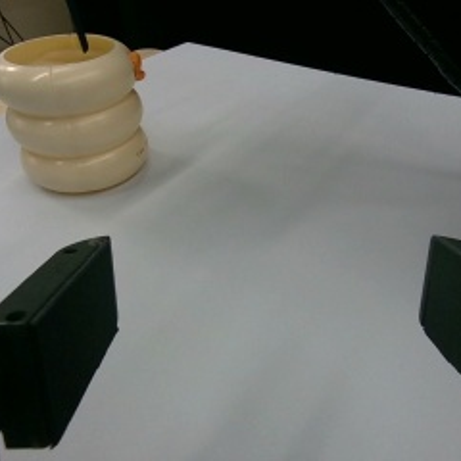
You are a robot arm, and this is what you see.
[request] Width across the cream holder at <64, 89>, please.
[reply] 9.7 cm
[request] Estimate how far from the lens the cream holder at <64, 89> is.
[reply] 27.6 cm
